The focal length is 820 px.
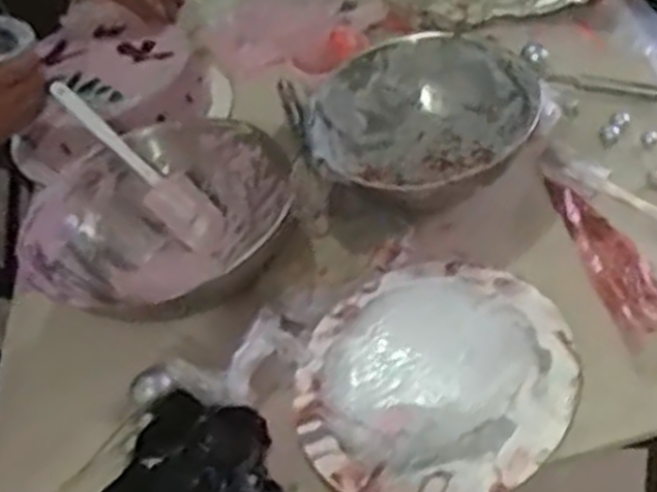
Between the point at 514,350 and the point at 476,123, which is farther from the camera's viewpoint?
the point at 476,123

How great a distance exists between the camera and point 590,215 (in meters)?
0.811

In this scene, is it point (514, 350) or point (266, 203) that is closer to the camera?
point (514, 350)

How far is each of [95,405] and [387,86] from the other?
1.413 ft

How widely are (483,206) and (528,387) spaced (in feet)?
0.710

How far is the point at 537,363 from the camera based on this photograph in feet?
2.388

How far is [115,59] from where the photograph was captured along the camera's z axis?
3.485 ft

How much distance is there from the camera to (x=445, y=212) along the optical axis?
2.834 ft

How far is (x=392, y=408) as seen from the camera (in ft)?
2.428

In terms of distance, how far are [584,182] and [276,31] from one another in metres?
0.434

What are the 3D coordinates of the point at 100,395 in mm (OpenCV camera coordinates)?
(-189, 129, 831)

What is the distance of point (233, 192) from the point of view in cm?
93.1

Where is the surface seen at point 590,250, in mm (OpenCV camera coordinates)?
(254, 7, 774)

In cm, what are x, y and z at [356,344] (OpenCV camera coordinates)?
(3.1, 9.1, 79.5)

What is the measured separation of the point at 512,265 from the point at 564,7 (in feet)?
1.360

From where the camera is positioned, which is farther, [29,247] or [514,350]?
[29,247]

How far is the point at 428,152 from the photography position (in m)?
0.912

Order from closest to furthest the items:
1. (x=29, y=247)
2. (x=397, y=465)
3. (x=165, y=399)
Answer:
(x=397, y=465)
(x=165, y=399)
(x=29, y=247)

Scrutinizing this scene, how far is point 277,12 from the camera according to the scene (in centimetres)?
104.1

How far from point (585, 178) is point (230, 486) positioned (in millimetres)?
447

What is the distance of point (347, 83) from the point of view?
0.941 metres

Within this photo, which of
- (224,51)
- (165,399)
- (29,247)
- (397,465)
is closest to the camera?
(397,465)

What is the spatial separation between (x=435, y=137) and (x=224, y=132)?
0.223 metres
